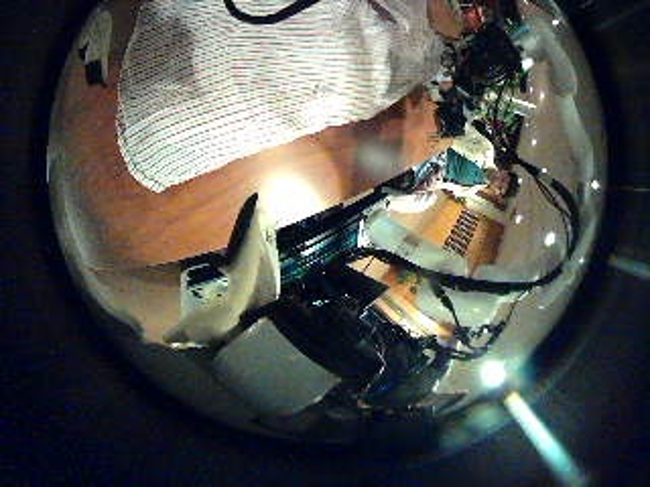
[request] camera to point (344, 106) distance pls
Use centimeters. Just the number.
[reply] 18.0
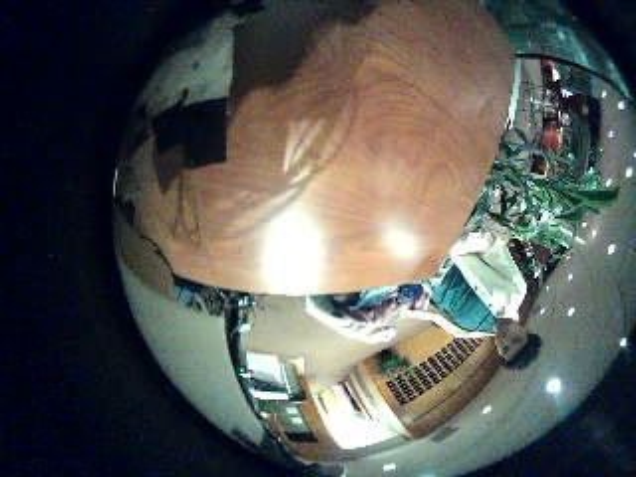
[request] camera to point (360, 120) distance pls
Use centimeters. Just the number.
[reply] 11.4
